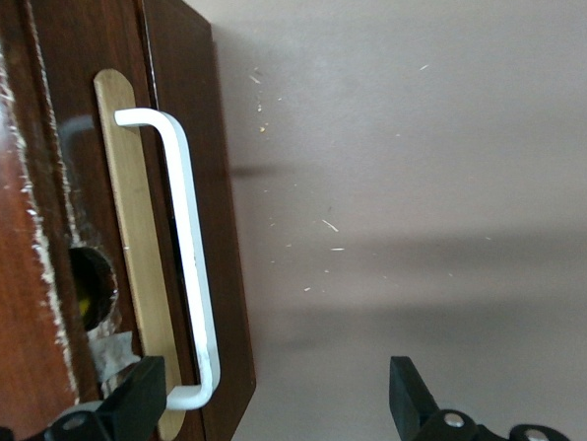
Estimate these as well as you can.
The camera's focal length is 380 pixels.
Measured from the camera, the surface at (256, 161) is 35 cm away.
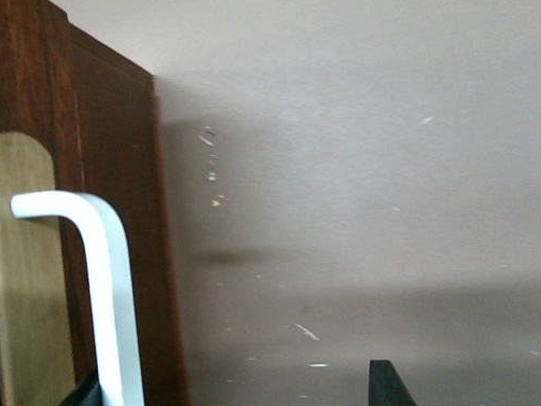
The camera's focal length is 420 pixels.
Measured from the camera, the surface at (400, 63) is 26 cm away.
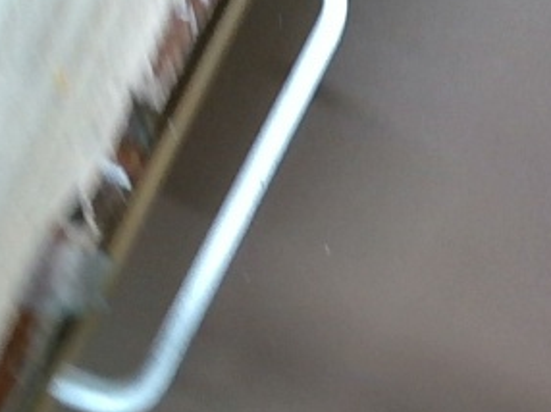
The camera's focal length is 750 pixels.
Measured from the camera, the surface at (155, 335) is 40 cm away.
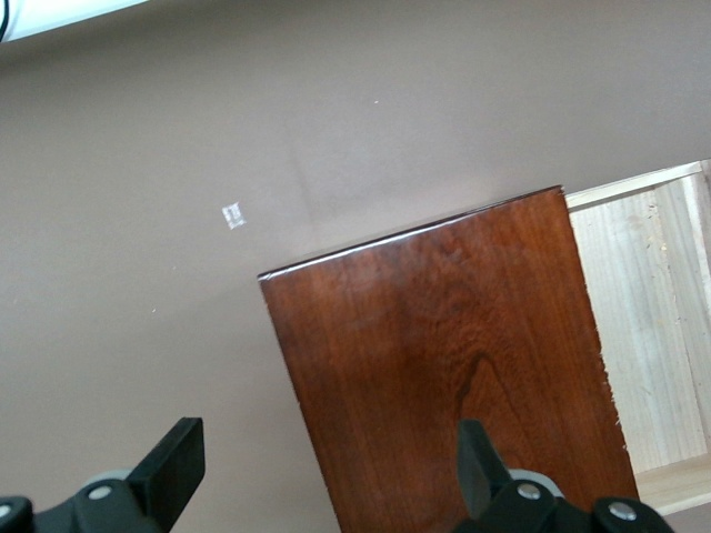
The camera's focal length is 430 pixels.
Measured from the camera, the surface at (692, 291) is 43 cm away.
